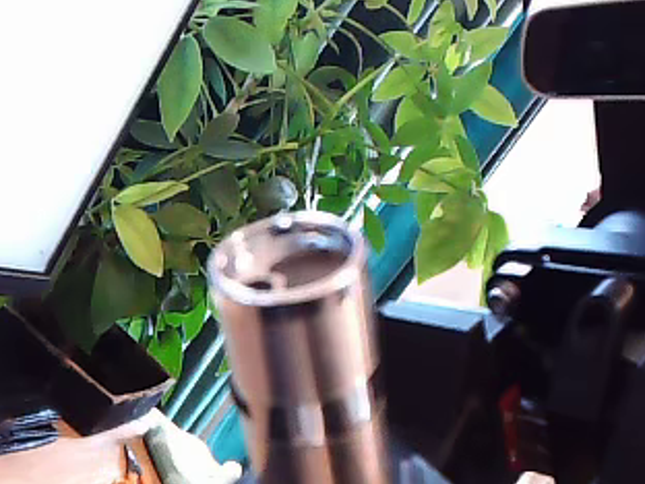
Does pixel <418, 474> sit beyond the 10 inches mark from the camera? Reply YES or NO.
Answer: NO
Find the depth of pixel <91, 29>. [inches]
Answer: approximately 19.8 inches
Find out if pixel <104, 400> is farther than 10 inches from the camera
Reply YES or NO.
Answer: YES
